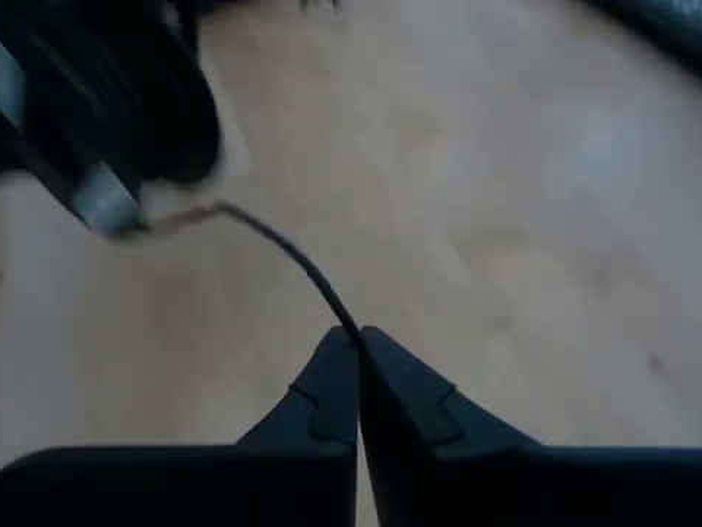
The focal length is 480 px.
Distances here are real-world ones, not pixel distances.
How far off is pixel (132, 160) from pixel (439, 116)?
25.6 cm
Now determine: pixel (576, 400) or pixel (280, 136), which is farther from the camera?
pixel (280, 136)
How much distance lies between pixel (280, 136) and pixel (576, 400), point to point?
24.6 cm
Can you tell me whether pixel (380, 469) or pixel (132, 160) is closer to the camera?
pixel (380, 469)
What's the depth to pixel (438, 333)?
25.0 cm
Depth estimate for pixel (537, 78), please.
36.0 cm
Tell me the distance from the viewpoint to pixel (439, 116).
34.2 cm
